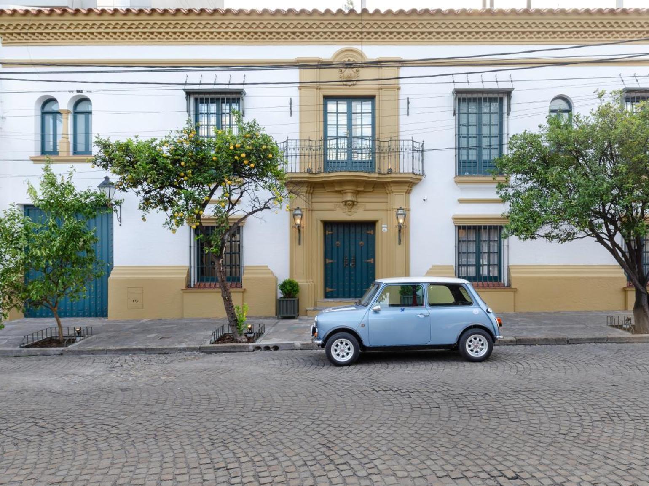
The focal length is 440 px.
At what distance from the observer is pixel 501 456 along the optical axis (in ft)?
13.1

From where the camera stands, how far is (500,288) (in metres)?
12.8

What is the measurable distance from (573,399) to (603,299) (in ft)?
29.2

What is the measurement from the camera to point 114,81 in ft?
44.3

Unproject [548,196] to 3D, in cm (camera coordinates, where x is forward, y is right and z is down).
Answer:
(974, 518, -107)

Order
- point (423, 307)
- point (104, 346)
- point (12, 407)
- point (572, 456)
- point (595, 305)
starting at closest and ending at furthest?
1. point (572, 456)
2. point (12, 407)
3. point (423, 307)
4. point (104, 346)
5. point (595, 305)

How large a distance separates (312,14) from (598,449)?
42.2ft

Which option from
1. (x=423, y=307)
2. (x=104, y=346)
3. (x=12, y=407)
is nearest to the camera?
(x=12, y=407)

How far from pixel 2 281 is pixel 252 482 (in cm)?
853

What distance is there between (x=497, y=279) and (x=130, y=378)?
1031cm

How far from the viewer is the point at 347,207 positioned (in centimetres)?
1312

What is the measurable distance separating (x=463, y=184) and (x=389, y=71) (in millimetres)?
4107

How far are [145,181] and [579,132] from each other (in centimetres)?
965

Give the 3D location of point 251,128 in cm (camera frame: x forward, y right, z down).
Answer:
(985, -159, -255)

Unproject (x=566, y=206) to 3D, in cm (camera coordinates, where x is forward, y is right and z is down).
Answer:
(908, 523, -78)

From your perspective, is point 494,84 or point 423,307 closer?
point 423,307

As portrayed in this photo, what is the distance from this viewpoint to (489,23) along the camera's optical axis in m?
12.7

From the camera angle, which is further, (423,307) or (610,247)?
(610,247)

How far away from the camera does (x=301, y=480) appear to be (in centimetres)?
376

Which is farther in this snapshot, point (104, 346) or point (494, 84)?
point (494, 84)

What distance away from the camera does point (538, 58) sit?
1277cm

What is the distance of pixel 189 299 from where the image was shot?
1326cm

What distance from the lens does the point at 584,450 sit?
403cm
